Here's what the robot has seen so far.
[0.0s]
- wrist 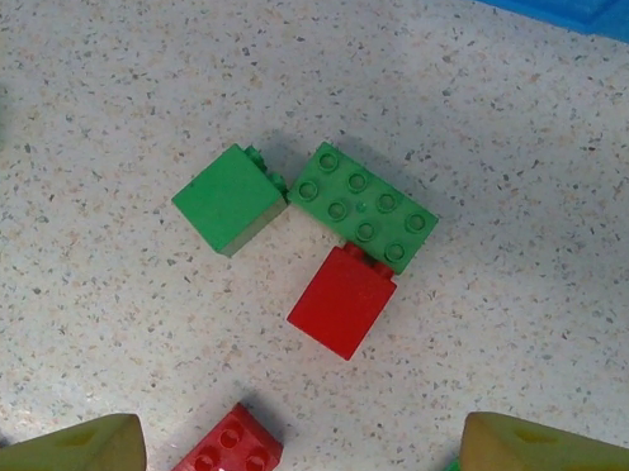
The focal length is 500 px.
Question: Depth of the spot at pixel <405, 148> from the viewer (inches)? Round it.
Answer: approximately 10 in

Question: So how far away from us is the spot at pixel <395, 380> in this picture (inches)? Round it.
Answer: approximately 9 in

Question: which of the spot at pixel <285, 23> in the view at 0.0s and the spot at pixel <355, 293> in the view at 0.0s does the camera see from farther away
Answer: the spot at pixel <285, 23> in the view at 0.0s

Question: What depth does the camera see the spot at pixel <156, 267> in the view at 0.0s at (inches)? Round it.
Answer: approximately 10 in

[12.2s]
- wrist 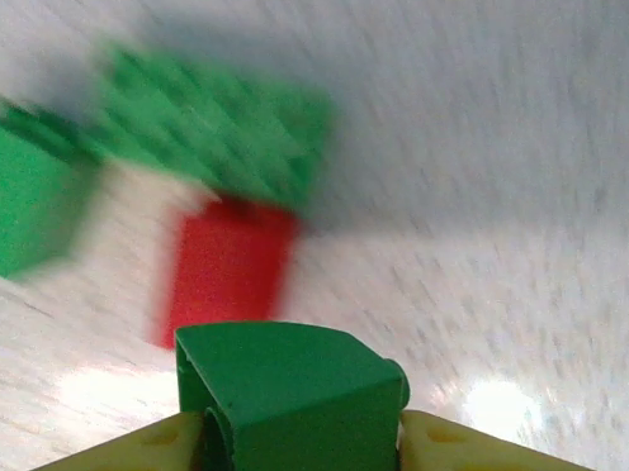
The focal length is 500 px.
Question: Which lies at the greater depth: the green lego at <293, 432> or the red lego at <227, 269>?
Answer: the red lego

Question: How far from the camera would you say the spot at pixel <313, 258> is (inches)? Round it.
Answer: approximately 6 in

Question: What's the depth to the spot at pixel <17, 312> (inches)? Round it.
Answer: approximately 7 in

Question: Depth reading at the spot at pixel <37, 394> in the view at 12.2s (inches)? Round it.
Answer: approximately 7 in

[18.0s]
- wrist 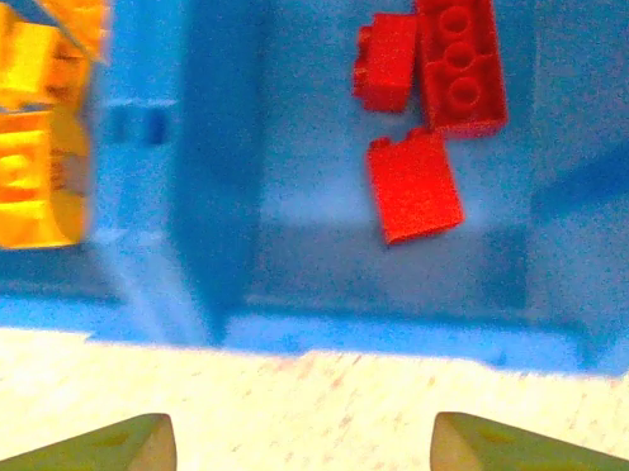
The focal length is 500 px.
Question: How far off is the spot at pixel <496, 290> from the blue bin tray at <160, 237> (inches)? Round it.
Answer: approximately 6 in

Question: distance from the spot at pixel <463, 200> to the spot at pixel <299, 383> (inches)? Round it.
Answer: approximately 4 in

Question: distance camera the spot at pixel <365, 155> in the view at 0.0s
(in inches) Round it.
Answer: approximately 10 in

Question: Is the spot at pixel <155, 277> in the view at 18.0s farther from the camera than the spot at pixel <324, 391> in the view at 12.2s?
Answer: yes

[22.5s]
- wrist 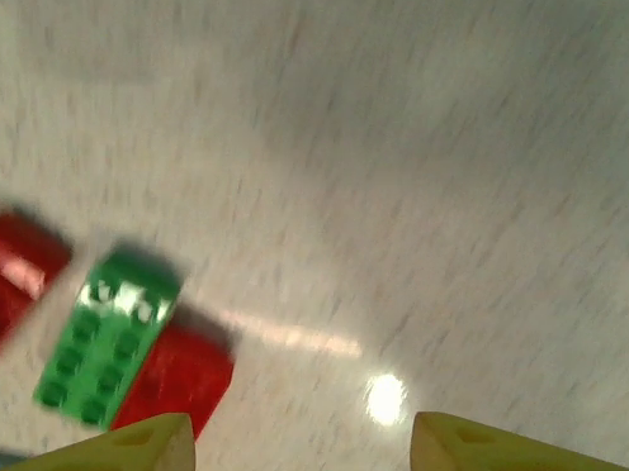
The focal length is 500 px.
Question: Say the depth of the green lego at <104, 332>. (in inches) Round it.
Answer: approximately 7 in

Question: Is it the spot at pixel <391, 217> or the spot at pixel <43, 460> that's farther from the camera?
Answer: the spot at pixel <391, 217>

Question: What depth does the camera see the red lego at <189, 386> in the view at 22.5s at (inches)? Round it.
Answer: approximately 7 in

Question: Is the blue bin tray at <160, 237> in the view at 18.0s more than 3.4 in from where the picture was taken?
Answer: yes

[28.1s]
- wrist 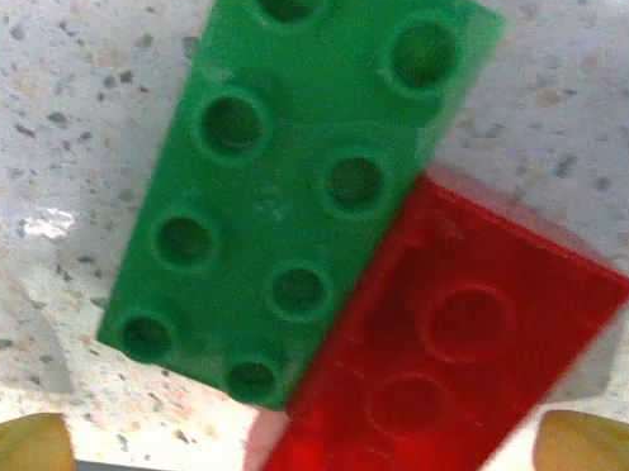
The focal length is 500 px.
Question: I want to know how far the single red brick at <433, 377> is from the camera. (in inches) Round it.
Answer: approximately 3 in

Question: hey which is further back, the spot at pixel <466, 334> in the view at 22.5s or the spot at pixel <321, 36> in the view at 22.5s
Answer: the spot at pixel <466, 334> in the view at 22.5s

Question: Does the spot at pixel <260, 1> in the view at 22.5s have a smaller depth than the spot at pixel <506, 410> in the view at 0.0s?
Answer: yes

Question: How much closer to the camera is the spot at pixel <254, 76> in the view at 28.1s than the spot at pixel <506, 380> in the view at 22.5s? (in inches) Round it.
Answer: 6 in

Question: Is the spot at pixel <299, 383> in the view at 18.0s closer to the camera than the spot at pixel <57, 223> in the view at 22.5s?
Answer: no

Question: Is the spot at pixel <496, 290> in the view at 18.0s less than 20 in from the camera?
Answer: yes

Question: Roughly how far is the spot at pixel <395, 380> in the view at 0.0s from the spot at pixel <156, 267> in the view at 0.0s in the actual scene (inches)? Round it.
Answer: approximately 5 in

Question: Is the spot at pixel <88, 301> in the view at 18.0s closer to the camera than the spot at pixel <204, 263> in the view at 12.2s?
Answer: no

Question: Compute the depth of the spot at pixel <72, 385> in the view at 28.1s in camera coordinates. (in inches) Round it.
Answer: approximately 4 in

